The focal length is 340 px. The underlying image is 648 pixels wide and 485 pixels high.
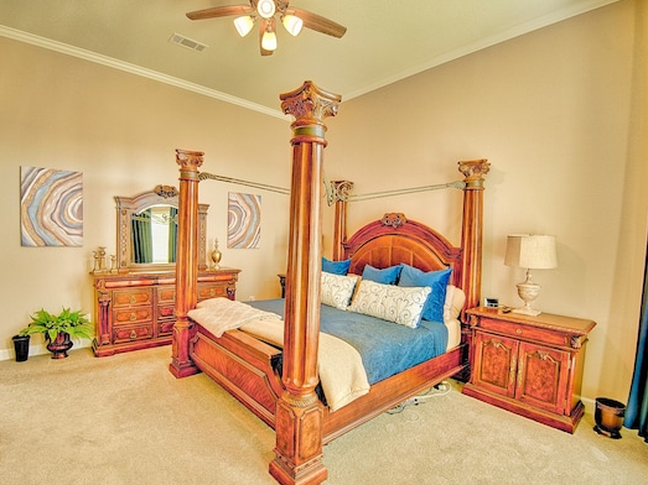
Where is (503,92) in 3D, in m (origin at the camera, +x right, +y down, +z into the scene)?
(1.81, -1.52, 3.60)

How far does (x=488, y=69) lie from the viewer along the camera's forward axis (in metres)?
3.71

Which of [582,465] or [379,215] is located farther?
[379,215]

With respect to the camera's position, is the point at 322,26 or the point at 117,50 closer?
the point at 322,26

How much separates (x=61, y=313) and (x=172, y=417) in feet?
7.39

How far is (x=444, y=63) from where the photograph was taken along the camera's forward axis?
4.04 meters

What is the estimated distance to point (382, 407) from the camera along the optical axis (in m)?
2.54

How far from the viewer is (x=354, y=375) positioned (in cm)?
222

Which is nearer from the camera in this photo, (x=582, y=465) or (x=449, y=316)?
(x=582, y=465)

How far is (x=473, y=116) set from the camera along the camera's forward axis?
3.81m

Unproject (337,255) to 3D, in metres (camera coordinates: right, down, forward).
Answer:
(0.18, 0.19, 4.92)

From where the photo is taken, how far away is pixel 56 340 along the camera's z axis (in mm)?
3514

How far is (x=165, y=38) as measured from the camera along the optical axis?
358cm

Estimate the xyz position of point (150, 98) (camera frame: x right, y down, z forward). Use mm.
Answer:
(-2258, -1868, 4332)

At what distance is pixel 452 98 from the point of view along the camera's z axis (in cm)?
397

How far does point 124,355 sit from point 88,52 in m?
3.51

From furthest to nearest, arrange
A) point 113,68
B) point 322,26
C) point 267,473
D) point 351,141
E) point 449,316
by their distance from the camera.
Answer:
1. point 351,141
2. point 113,68
3. point 449,316
4. point 322,26
5. point 267,473

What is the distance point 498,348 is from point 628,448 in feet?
3.20

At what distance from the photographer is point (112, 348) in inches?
145

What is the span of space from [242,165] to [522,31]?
377cm

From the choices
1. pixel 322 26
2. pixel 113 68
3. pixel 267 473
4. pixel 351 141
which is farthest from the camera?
pixel 351 141

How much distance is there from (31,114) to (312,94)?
142 inches

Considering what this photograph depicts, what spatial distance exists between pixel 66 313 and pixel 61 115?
2.24 m
